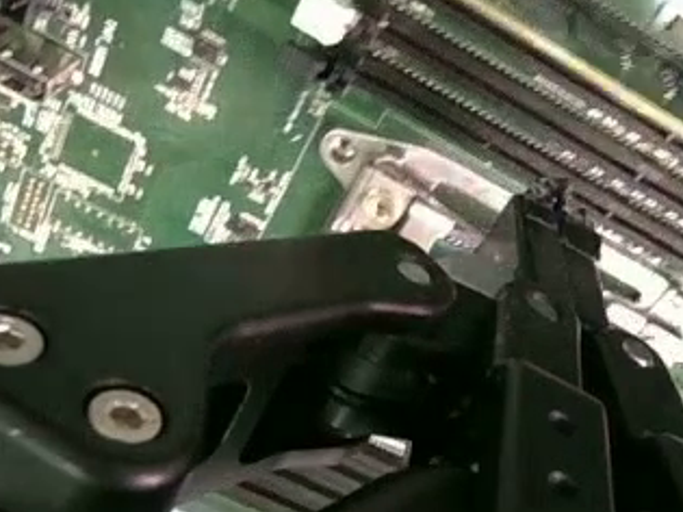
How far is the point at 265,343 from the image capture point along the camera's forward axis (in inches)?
3.66

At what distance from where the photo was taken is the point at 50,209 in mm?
206

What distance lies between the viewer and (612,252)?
18.1cm

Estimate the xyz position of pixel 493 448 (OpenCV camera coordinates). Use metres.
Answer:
(0.015, 0.019, 0.085)

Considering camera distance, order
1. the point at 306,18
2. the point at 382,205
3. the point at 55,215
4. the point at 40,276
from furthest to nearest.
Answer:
the point at 55,215, the point at 382,205, the point at 306,18, the point at 40,276

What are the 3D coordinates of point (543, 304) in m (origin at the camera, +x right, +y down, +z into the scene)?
(0.029, 0.007, 0.119)

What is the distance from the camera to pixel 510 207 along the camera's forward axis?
0.149 metres

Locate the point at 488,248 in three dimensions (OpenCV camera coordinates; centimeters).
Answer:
(2.6, -0.1, 15.0)

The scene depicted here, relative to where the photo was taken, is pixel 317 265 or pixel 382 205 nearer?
pixel 317 265

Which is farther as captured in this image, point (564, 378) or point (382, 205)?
point (382, 205)

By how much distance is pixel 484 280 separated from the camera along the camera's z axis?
5.10 inches

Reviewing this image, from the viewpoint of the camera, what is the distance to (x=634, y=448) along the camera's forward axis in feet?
0.322

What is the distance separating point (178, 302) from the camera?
3.52 inches

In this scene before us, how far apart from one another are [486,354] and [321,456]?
25 millimetres

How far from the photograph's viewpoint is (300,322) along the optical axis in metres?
0.096

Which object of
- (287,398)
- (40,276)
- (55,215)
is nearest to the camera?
(40,276)

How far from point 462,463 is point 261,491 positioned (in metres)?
0.154

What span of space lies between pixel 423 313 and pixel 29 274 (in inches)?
1.75

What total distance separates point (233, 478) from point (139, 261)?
2.8cm

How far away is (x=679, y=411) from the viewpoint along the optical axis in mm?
108

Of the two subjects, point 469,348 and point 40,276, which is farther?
point 469,348

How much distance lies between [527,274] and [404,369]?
0.105 feet

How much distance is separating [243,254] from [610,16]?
0.094m
